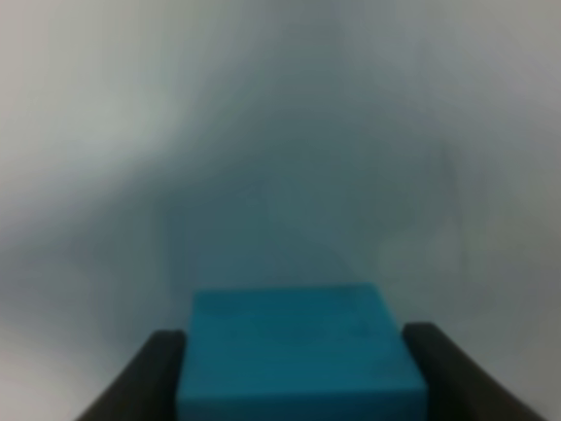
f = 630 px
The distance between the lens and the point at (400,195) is 0.136 m.
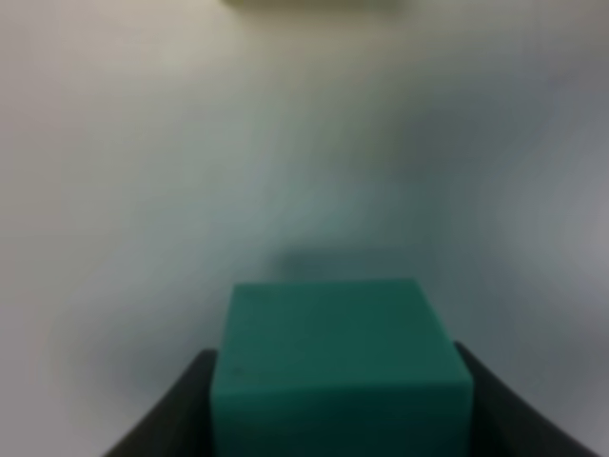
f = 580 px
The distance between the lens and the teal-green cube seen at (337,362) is 0.105 m.
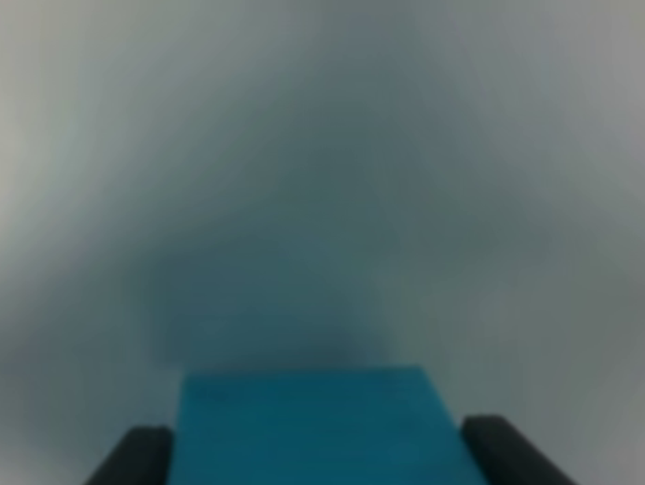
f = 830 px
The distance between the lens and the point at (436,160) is 0.132 m.
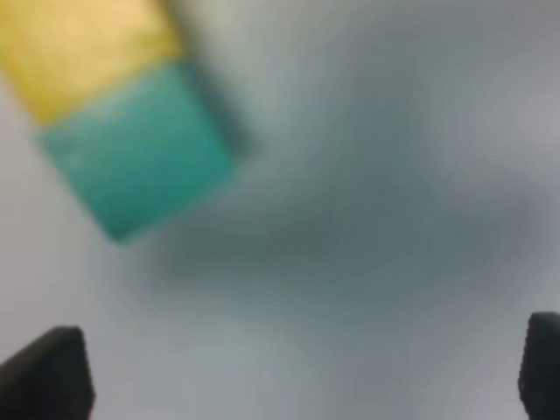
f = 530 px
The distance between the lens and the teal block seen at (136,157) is 0.158 m.
